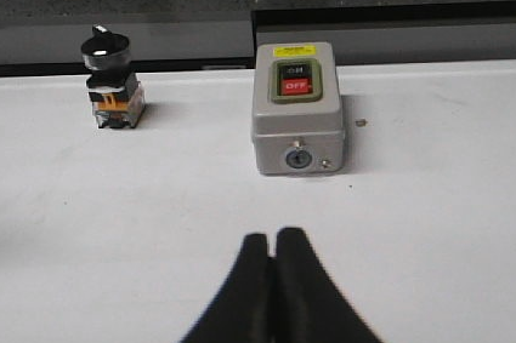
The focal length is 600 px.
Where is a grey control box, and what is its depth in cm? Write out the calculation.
Location: (296, 102)
Endpoints: (253, 110), (341, 106)
Size in the image = sqrt((341 - 253)^2 + (110 - 106)^2) = 88 px
Physical size: about 5.5 cm
Distance = focal length * physical size / size in the image = 600 * 5.5 / 88 = 37.5 cm
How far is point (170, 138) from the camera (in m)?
0.440
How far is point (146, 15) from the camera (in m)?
0.505
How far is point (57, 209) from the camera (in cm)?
38.1
